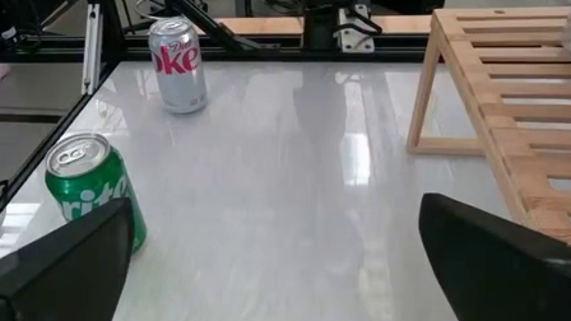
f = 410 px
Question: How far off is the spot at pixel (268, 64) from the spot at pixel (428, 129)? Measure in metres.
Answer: 0.289 metres

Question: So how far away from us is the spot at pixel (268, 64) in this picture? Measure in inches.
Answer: 27.8 inches

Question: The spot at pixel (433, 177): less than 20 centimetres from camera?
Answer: no

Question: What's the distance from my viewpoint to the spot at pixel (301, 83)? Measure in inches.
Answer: 25.8 inches

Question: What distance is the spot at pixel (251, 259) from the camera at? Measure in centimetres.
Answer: 40.7 centimetres

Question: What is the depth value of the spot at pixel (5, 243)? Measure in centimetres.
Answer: 41.7 centimetres

